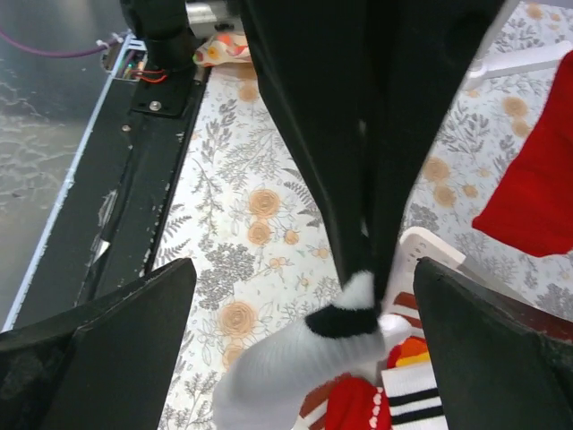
Q: please estimate depth for the spot at (139, 235)
I need it in cm. Digits only.
A: 47.1
Q: please estimate depth for the spot at (106, 396)
I need it in cm. Digits only.
A: 8.7
Q: please estimate depth for the spot at (275, 193)
I need it in cm. Digits only.
A: 50.1
Q: please estimate depth for the spot at (140, 382)
I need it in cm. Digits only.
A: 10.4
Q: please estimate depth for the spot at (331, 19)
I need it in cm. Digits only.
A: 6.2
Q: please estimate depth for the spot at (363, 149)
I need it in cm. Digits only.
A: 8.2
